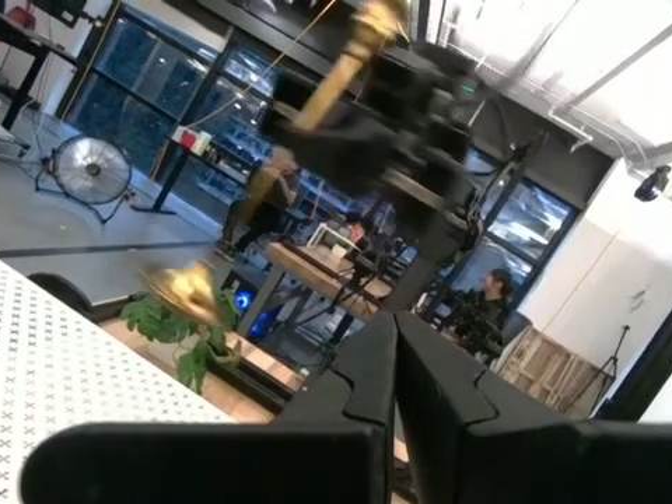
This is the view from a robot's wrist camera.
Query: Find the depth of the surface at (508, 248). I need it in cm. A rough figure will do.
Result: About 351 centimetres from the camera.
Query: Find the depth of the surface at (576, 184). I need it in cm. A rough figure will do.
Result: About 339 centimetres from the camera.
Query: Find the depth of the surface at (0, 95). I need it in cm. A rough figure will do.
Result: About 365 centimetres from the camera.
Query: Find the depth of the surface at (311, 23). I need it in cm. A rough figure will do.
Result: About 363 centimetres from the camera.
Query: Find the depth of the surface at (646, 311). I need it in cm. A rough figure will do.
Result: About 317 centimetres from the camera.
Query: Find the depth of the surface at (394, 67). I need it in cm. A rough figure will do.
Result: About 35 centimetres from the camera.
